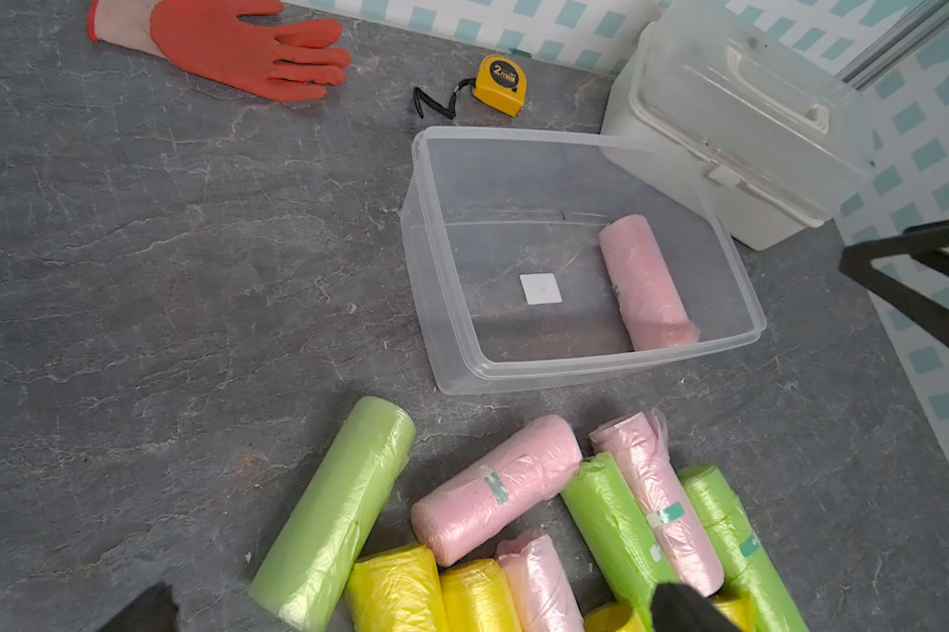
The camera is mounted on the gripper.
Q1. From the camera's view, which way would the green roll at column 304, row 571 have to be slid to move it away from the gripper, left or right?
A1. Left.

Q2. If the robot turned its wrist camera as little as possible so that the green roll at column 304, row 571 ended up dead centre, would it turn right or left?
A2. Left.

